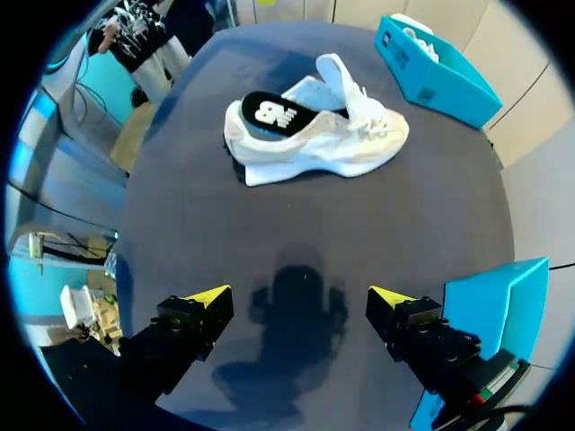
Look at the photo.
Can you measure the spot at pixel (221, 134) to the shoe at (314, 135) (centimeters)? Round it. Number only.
21
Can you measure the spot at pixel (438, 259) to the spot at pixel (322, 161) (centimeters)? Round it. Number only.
25
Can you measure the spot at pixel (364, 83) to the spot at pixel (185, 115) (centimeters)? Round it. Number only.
42
